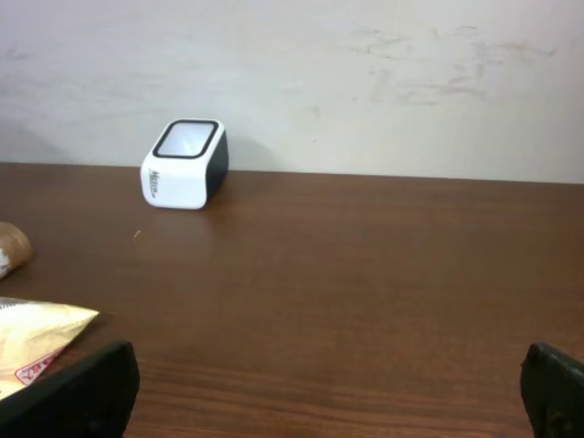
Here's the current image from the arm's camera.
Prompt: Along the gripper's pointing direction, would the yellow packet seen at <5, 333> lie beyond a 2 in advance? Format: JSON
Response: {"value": true}

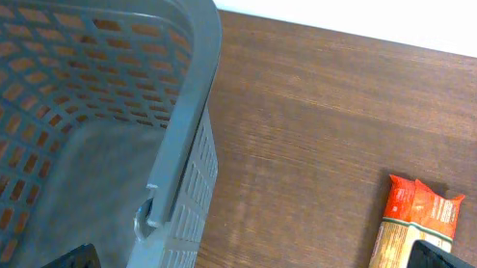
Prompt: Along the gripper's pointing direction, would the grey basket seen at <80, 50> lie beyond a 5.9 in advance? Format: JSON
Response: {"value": true}

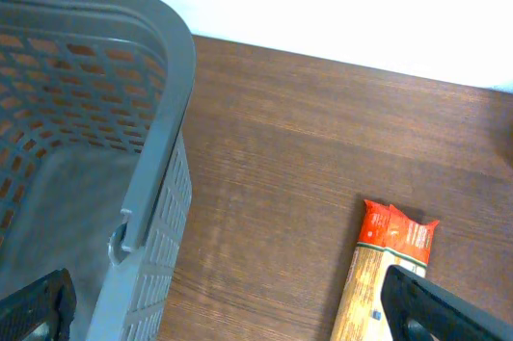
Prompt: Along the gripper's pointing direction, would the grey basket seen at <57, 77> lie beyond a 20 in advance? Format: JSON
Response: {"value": false}

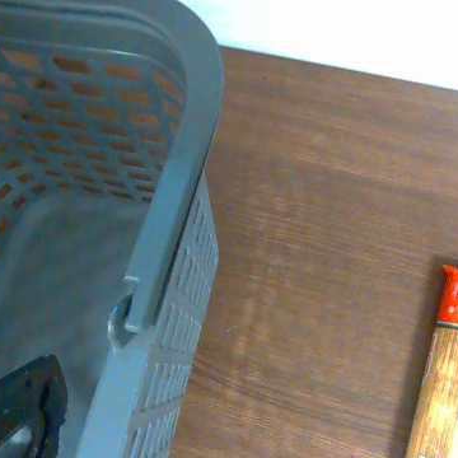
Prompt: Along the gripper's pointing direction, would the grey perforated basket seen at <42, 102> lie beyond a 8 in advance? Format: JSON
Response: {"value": true}

